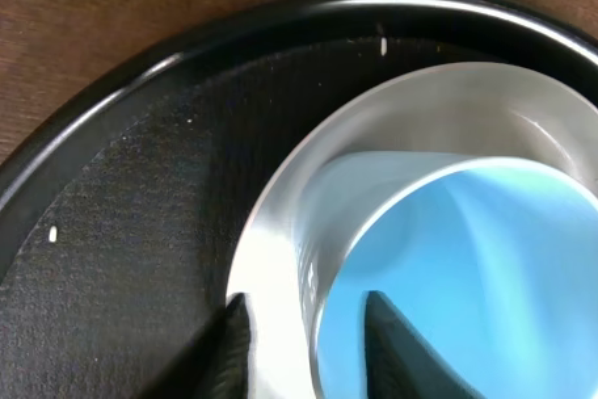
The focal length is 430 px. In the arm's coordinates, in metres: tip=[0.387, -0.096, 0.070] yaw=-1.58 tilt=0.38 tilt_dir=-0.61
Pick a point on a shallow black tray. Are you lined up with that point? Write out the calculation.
Shallow black tray: pixel (45, 319)
Going straight down, the gripper lands at: (269, 229)
Offset right in the image ≈ -0.083 m
Offset up in the image ≈ -0.034 m
Image right, in the arm's axes = (cos(yaw), sin(yaw)) = (cos(-1.58), sin(-1.58)) = (-0.009, -1.000)
Image up, in the arm's axes = (-sin(yaw), cos(yaw)) = (1.000, -0.009)
Move = offset right × image right + offset up × image up = -0.083 × (-0.009, -1.000) + (-0.034) × (1.000, -0.009) = (-0.033, 0.083) m
Target = tip + move = (0.387, -0.096) + (-0.033, 0.083) = (0.354, -0.013) m
Distance to move = √((-0.033)² + 0.083²) = 0.089 m
Lined up (within 0.02 m)? 0.089 ≥ 0.02, so no
